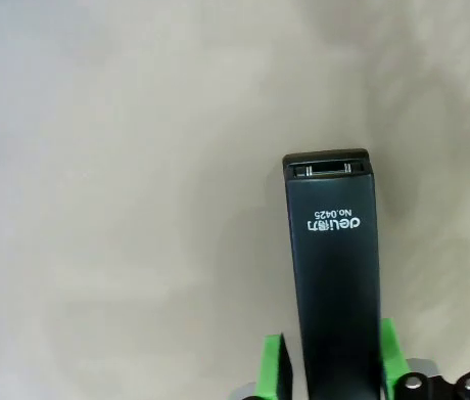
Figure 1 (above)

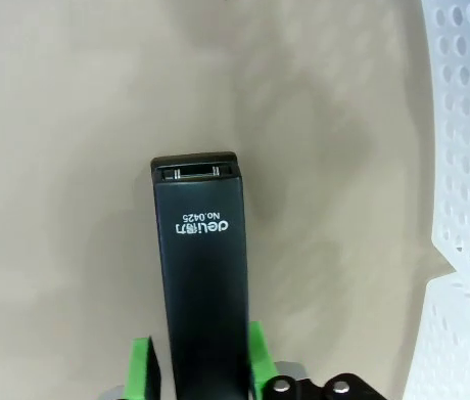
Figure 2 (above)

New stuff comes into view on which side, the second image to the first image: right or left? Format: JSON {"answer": "left"}
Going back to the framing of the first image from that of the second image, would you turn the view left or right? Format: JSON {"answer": "left"}
